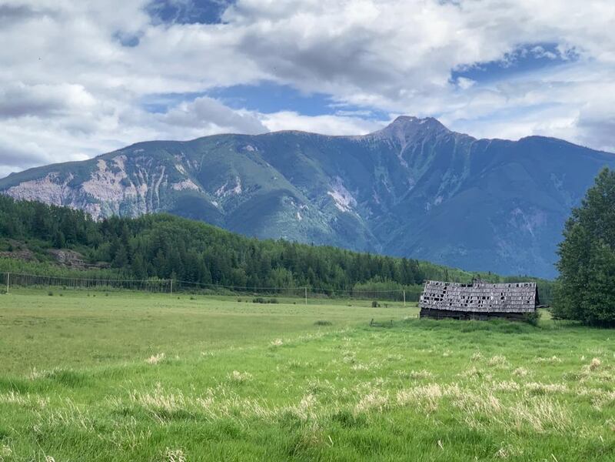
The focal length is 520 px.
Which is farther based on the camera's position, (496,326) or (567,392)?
(496,326)

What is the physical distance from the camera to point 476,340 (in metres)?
38.7

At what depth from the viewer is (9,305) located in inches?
2459

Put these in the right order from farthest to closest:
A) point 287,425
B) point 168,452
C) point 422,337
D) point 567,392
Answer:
1. point 422,337
2. point 567,392
3. point 287,425
4. point 168,452

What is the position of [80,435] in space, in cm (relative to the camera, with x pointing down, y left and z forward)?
(338, 376, 861)

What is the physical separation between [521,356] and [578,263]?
1362 inches

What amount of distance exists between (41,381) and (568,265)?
183 ft

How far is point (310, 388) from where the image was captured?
16.2 m

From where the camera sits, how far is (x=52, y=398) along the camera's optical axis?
1388cm

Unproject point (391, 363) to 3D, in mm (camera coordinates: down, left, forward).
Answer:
(5909, -3751, 23172)

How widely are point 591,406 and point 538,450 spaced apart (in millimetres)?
5136

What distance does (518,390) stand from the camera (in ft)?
49.5

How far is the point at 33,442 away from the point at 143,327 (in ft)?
122

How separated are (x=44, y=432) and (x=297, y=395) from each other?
7.77 metres

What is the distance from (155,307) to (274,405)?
67636 mm

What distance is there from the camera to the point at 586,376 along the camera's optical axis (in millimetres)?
18641

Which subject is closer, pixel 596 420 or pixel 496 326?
pixel 596 420

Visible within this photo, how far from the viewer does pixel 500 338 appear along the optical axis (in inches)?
1624

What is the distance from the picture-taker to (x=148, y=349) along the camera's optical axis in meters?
29.9

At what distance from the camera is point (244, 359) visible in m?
24.0

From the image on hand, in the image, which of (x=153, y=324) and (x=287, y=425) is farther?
(x=153, y=324)

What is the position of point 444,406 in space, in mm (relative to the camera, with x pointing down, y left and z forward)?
(4120, -3218, 12195)

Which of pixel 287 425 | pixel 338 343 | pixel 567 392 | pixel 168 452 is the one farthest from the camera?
pixel 338 343
